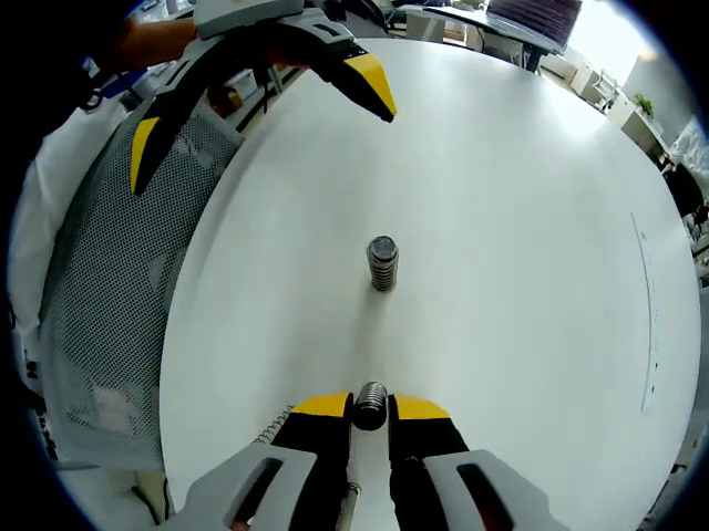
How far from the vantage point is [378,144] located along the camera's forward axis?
0.666ft

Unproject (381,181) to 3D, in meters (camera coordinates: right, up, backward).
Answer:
(0.014, 0.086, -0.189)

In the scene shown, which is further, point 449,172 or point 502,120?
point 502,120

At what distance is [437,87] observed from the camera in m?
0.236

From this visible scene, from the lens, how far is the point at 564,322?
0.143 m

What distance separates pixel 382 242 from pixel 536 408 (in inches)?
6.82

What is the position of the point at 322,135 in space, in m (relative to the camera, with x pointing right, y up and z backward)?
(-0.045, 0.157, -0.213)

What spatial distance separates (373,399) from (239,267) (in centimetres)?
14.7

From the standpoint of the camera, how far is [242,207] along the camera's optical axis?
0.635 feet

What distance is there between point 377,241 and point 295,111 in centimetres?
25.6

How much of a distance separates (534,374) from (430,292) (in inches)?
4.26

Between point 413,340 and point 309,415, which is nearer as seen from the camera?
point 309,415

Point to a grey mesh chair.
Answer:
(123,277)

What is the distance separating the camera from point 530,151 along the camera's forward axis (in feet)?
0.642

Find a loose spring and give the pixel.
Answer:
(277,426)

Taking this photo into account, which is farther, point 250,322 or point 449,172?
point 449,172

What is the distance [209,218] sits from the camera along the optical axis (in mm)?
195

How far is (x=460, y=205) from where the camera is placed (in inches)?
7.00

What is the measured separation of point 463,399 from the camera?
0.450 ft
